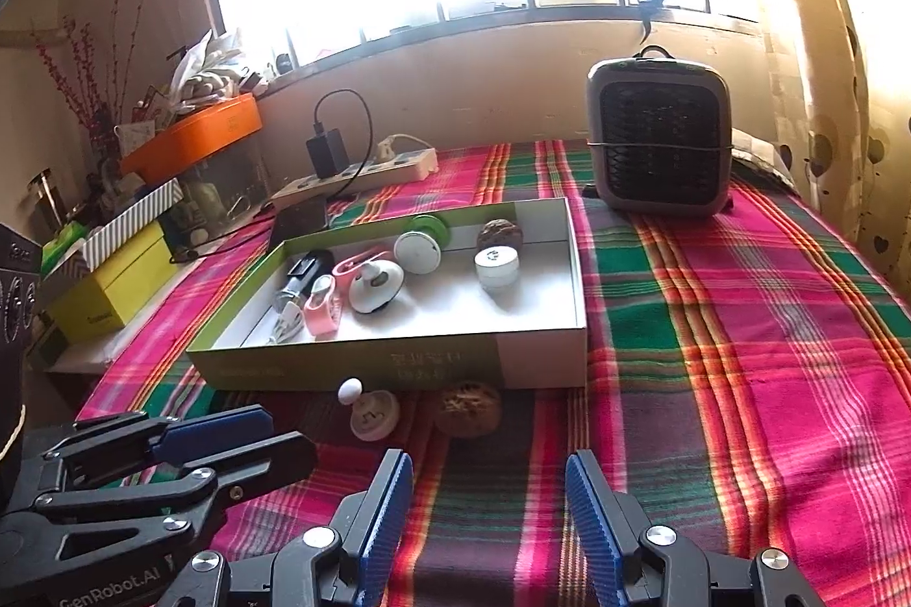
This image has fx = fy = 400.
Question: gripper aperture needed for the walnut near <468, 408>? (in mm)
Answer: 26 mm.

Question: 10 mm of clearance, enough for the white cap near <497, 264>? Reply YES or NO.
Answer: NO.

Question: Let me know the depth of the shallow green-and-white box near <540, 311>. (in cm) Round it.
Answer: 22 cm.

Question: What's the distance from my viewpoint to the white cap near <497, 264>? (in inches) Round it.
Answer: 9 in.

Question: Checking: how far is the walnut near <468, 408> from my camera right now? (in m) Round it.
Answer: 0.16 m.

